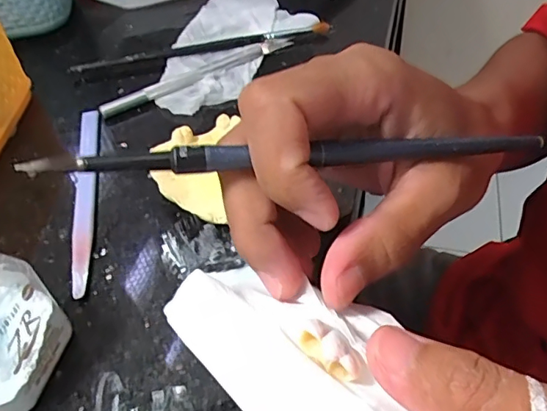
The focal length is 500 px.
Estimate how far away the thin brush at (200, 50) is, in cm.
35.9
